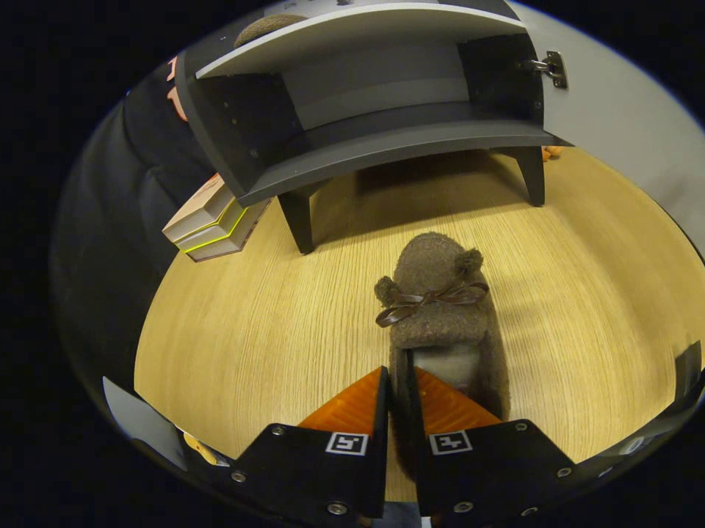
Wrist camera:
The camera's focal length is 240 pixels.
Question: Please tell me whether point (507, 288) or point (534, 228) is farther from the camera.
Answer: Point (534, 228)

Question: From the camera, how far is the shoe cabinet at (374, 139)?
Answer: 21.4 cm

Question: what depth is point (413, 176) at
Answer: 35.9 cm

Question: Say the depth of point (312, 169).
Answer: 19.9 cm

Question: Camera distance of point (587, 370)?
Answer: 9.8 cm

